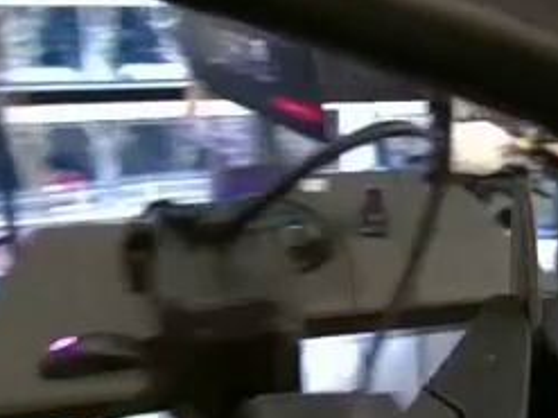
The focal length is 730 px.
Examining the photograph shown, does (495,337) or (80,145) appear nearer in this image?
(495,337)

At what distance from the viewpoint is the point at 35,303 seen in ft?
3.90

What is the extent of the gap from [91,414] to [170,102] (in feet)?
8.73

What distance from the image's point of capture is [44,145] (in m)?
3.46

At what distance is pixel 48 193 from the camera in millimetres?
3503

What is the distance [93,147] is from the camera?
3493 millimetres

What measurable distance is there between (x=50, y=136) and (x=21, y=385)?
2630 mm

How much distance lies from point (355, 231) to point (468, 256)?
0.19 meters

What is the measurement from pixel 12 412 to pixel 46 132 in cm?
266.4

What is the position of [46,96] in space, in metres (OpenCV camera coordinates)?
(-0.945, -0.478, 3.396)

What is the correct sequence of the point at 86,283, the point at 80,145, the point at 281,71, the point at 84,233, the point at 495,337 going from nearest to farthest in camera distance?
1. the point at 495,337
2. the point at 281,71
3. the point at 86,283
4. the point at 84,233
5. the point at 80,145

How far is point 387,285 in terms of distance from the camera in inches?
38.39

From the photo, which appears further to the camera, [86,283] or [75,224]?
[75,224]

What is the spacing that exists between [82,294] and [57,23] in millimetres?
2396

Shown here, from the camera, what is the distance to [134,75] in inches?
135.17

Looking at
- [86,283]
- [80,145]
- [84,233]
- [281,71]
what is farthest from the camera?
[80,145]

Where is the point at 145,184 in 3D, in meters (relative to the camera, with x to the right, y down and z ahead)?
(-0.576, -0.114, 3.560)

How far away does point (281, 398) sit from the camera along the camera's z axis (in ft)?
0.92

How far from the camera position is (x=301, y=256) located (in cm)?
107.6

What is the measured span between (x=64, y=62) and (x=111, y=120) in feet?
0.99

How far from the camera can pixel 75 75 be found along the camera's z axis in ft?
11.15

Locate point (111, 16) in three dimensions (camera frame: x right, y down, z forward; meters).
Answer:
(-0.682, -0.820, 3.356)

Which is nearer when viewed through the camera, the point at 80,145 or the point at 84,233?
the point at 84,233
